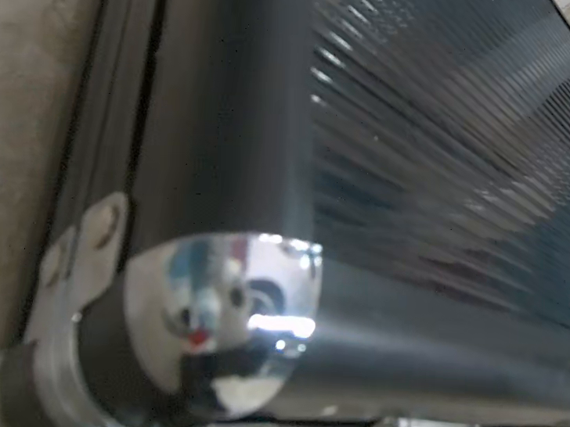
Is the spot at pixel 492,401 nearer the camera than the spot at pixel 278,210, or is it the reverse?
spot at pixel 278,210
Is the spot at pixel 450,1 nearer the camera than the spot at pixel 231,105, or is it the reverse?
spot at pixel 231,105
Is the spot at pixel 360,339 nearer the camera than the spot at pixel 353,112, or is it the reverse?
spot at pixel 360,339
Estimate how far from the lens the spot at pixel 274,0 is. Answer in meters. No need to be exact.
0.09
